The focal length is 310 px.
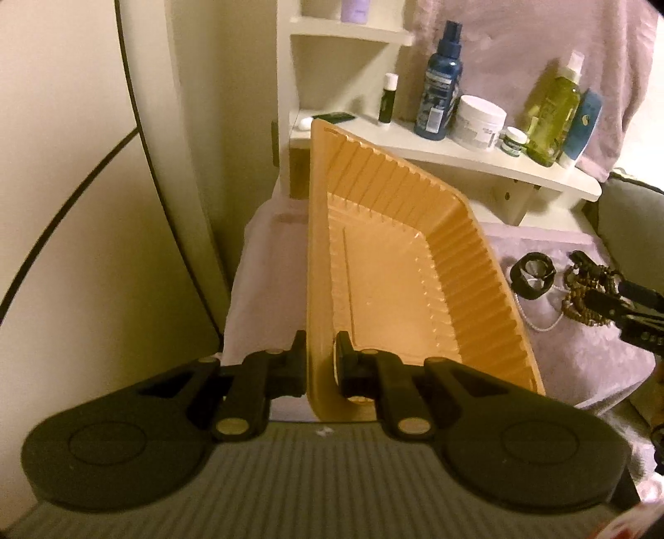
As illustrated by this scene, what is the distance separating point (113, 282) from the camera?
0.338m

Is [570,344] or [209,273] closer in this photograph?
[570,344]

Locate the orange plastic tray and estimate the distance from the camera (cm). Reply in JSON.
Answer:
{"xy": [398, 290], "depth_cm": 28.7}

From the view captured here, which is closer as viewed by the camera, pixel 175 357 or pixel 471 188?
pixel 471 188

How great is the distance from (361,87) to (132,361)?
0.521 metres

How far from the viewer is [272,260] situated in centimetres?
32.9

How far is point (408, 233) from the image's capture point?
1.167 feet

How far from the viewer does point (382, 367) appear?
0.090 metres

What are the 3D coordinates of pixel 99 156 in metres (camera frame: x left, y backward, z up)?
(0.266, -0.272, 0.126)

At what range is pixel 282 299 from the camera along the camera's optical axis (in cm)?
29.8

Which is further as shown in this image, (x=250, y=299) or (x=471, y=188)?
(x=471, y=188)

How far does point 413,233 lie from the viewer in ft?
1.181

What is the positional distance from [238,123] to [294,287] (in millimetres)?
272

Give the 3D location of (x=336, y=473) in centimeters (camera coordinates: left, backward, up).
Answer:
(-0.2, -4.5, -3.7)

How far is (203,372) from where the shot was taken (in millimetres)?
79

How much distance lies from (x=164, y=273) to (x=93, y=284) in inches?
7.49

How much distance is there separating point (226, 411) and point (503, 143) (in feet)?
1.449

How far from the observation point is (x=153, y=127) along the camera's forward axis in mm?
351
